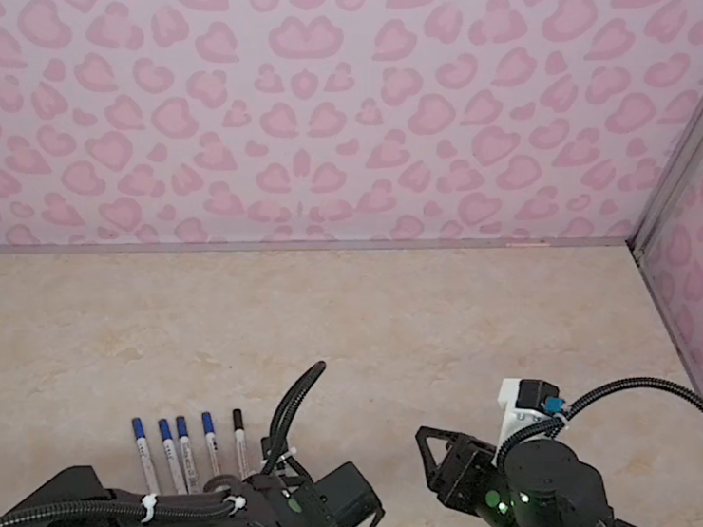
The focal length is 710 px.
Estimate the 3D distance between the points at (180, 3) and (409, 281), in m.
0.56
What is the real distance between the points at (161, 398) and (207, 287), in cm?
22.2
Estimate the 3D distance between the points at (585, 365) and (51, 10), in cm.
92.1
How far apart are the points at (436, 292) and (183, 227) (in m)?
0.44
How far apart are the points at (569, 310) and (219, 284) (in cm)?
57.1
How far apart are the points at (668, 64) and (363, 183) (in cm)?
46.6
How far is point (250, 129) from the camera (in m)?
1.09
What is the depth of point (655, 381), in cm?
65.3
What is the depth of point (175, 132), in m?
1.09
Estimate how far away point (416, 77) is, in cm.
103.1
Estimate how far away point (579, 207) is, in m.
1.21
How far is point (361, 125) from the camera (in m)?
1.09
